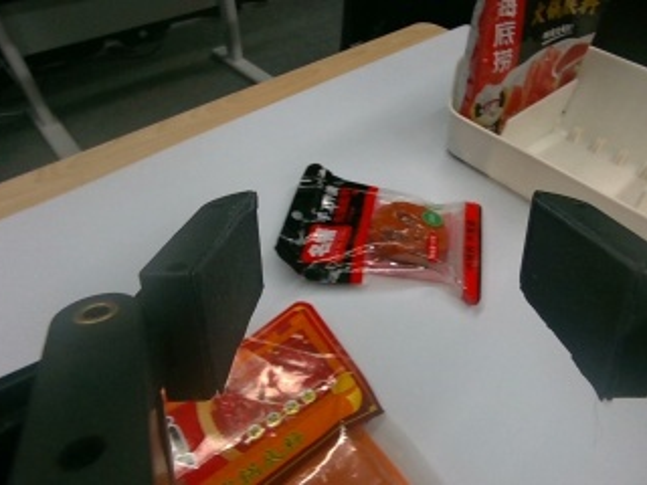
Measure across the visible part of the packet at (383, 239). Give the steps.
Actual size: about 15.2 cm
Endpoints: (287, 215), (479, 263)
Size in the image = sqrt((479 - 287)^2 + (263 - 215)^2) = 198 px
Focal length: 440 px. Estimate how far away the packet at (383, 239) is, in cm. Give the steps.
Depth = focal length * actual size / size in the image = 440 * 15.2 / 198 = 33.8 cm
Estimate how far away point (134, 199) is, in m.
0.367
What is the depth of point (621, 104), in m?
0.415
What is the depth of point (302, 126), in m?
0.456
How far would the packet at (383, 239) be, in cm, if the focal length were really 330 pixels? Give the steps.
Depth = focal length * actual size / size in the image = 330 * 15.2 / 198 = 25.3 cm
